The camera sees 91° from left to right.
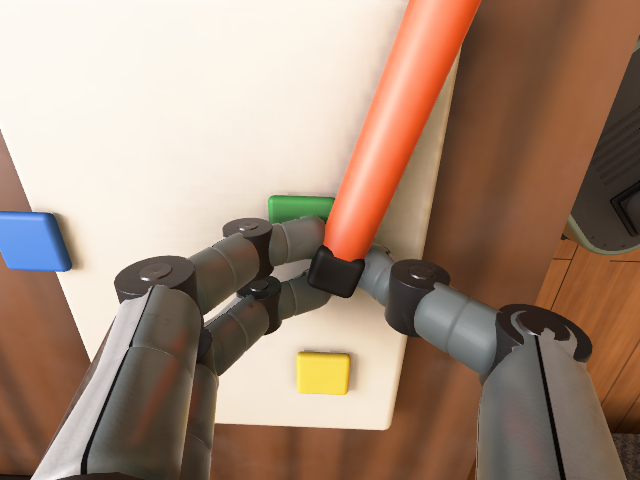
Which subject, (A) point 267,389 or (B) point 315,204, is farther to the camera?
(A) point 267,389

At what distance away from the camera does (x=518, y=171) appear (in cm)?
13.1

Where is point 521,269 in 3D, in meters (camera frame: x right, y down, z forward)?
(0.096, 0.014, 0.151)

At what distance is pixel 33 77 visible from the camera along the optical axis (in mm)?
104

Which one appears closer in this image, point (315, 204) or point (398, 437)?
point (315, 204)

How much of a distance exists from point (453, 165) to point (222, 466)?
24.8cm

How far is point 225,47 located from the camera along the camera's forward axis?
0.10m

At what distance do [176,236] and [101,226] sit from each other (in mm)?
30

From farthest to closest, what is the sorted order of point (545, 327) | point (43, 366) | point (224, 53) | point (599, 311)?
point (599, 311)
point (43, 366)
point (224, 53)
point (545, 327)

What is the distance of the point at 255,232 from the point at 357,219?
0.108 ft

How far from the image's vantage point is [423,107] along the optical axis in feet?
0.29

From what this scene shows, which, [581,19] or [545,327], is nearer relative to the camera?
[545,327]

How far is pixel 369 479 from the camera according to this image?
0.747ft

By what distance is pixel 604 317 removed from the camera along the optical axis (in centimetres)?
119.6

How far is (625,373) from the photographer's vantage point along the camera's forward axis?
131.5cm

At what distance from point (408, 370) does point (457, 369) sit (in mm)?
27

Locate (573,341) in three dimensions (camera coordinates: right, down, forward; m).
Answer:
(0.058, 0.023, 0.073)

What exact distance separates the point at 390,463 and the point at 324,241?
0.19 m

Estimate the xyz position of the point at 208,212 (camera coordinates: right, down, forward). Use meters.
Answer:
(-0.043, -0.011, 0.123)

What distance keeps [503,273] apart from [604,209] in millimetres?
849

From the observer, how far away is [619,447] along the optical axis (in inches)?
45.55

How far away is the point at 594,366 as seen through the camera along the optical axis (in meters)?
1.30

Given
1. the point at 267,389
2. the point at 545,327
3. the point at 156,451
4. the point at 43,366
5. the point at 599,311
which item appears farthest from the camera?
the point at 599,311
